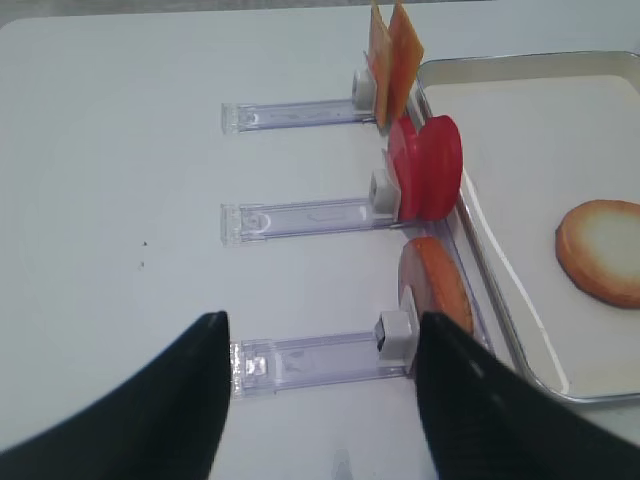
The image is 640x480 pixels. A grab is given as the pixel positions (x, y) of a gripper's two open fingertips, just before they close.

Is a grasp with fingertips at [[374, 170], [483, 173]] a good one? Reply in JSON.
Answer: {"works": true}

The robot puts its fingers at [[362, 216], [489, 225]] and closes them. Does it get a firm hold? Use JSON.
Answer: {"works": false, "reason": "misses"}

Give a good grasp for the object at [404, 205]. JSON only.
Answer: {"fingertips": [[368, 153], [484, 162]]}

